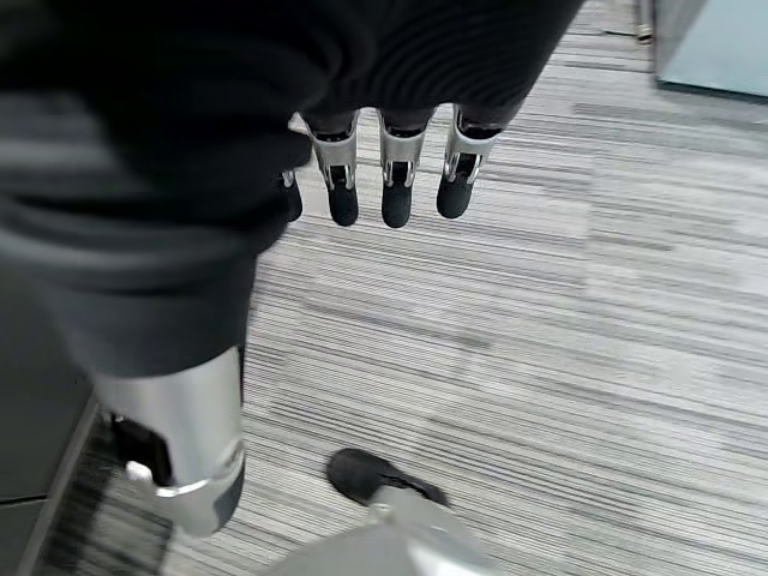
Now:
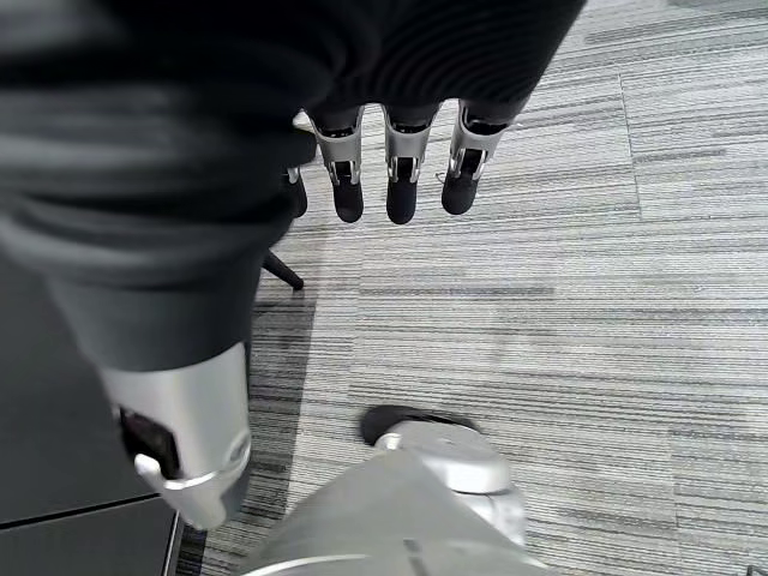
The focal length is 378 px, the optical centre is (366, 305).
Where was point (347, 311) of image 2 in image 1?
[288, 322]
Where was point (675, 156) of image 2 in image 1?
[627, 242]
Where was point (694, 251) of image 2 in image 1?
[625, 337]
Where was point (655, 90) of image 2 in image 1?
[623, 174]
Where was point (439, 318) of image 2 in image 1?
[377, 351]
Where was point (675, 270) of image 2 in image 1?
[604, 351]
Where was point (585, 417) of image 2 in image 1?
[494, 478]
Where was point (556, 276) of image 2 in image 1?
[495, 333]
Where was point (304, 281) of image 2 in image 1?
hidden
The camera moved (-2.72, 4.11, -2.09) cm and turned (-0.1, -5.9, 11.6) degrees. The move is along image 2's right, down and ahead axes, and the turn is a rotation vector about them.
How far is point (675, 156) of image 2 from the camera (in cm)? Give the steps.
Same point in image 1: (627, 242)
Lens distortion: small
Corrected for the turn = (627, 242) rotated by (0.1, 5.9, -11.6) degrees = (669, 177)
Disparity in y = 177 − 156 = 21 px
Pixels from centre = 177 − 305 = -128 px
Depth = (focal length × move down − pixels from centre × move ahead) / disparity = (378 × 4.11 − (-128) × (-2.09)) / 21 = (1553.58 − 267.52) / 21 = 1286.06 / 21 = 61.2 cm
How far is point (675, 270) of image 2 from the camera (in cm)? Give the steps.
Same point in image 1: (604, 351)
Lens distortion: small
Corrected for the turn = (604, 351) rotated by (0.1, 5.9, -11.6) degrees = (667, 297)
Disparity in y = 297 − 270 = 27 px
Pixels from centre = 297 − 305 = -8 px
Depth = (focal length × move down − pixels from centre × move ahead) / disparity = (378 × 4.11 − (-8) × (-2.09)) / 27 = (1553.58 − 16.72) / 27 = 1536.86 / 27 = 56.9 cm
